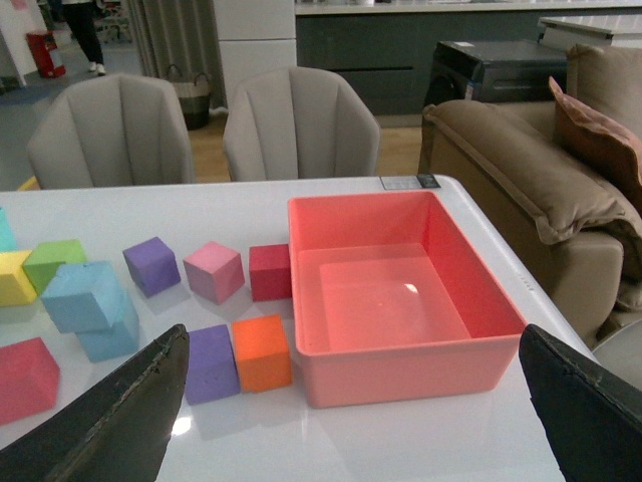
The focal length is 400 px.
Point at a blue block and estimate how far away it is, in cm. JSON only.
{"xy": [81, 298], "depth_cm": 43.6}
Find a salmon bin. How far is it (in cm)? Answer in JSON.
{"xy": [404, 316], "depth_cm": 56.3}
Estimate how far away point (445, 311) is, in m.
0.569
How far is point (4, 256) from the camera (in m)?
0.587
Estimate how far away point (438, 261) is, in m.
0.633
